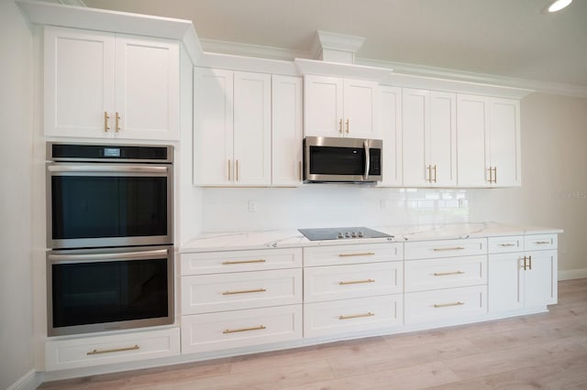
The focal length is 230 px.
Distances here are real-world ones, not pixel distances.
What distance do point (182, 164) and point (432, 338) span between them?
8.42 feet

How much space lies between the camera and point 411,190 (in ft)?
9.04

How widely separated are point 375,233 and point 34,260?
8.37 ft

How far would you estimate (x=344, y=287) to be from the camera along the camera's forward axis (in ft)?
6.21

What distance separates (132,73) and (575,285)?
220 inches

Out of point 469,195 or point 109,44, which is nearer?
point 109,44

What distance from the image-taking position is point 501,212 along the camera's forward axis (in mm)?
3080

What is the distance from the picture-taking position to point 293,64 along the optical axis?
2051 mm

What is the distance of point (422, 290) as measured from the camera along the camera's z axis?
6.70 feet

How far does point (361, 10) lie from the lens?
191 cm

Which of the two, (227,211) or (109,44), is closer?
(109,44)

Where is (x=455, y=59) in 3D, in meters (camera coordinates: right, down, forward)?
(1.89, -1.59, 2.64)

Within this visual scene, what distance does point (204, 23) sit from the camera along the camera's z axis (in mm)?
2092

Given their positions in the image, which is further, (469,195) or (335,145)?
(469,195)

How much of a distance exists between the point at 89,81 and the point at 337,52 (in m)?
2.07

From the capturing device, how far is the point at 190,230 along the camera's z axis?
74.1 inches

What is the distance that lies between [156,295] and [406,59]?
11.3ft

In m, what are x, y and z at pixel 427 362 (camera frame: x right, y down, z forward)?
(1.03, 1.28, 1.72)

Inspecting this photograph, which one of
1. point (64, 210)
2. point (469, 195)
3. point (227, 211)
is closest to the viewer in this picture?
point (64, 210)

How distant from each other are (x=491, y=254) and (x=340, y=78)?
7.42ft

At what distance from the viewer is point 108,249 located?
1.52 meters

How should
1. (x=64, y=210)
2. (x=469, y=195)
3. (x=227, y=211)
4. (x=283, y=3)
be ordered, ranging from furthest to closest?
1. (x=469, y=195)
2. (x=227, y=211)
3. (x=283, y=3)
4. (x=64, y=210)

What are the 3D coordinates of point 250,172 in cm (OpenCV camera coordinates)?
(-39, -21, 206)
